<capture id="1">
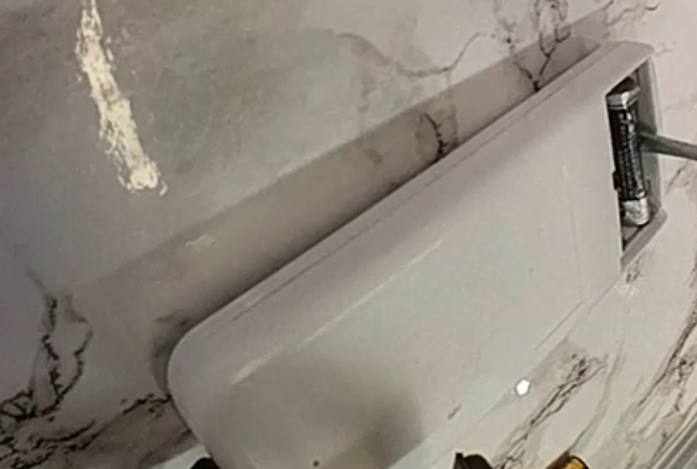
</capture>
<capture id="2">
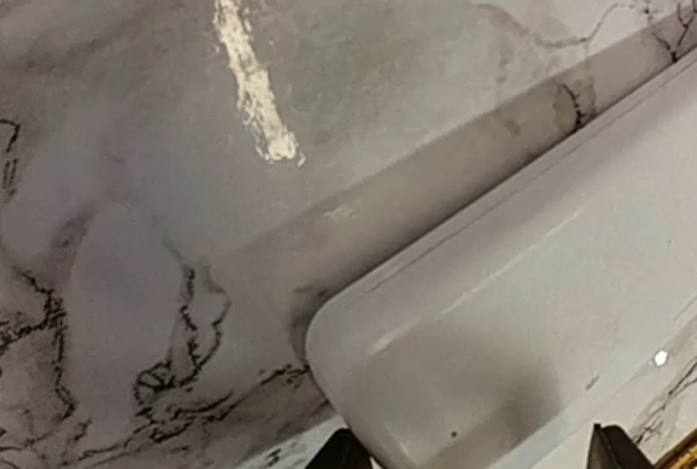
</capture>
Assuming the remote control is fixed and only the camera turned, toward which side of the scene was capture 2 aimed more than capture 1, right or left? left
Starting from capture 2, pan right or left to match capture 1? right
